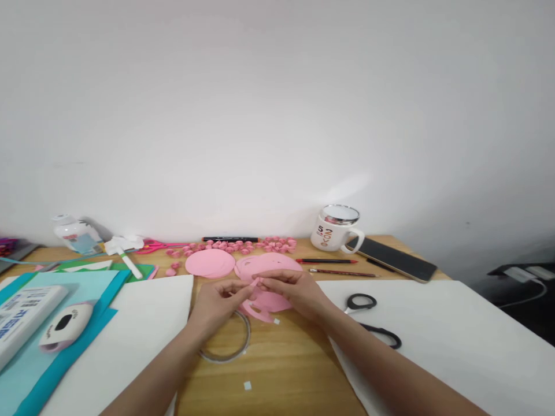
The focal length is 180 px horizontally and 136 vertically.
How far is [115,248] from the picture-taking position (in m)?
0.38

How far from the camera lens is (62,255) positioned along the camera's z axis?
1.171 ft

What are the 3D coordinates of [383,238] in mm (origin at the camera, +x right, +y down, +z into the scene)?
(275, 111, 558)

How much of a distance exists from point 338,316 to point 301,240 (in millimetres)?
244

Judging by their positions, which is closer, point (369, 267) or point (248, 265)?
point (248, 265)

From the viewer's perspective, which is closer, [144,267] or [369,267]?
[144,267]

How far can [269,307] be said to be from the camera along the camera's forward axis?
32.2 cm

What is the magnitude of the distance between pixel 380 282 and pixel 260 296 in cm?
23.5

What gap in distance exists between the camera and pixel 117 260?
1.146 ft

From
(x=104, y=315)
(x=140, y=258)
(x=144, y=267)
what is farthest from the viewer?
(x=140, y=258)

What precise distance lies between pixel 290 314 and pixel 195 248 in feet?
0.87

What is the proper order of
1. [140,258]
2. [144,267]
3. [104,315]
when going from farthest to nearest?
[140,258] → [144,267] → [104,315]

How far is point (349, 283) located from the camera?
0.39m

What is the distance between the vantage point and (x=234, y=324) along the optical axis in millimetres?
285

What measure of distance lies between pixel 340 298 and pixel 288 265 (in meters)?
0.12

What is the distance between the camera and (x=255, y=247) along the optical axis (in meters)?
0.45

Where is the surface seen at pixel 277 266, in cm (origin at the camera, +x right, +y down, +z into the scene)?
(-0.4, 17.2, 41.2)

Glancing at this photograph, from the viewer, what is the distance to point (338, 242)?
1.486 ft

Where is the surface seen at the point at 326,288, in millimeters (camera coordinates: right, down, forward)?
(88, 203, 368)

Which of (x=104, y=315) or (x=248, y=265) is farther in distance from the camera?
(x=248, y=265)

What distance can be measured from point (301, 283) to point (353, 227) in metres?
0.20

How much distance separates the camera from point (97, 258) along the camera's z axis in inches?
13.81

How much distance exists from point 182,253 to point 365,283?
15.44 inches
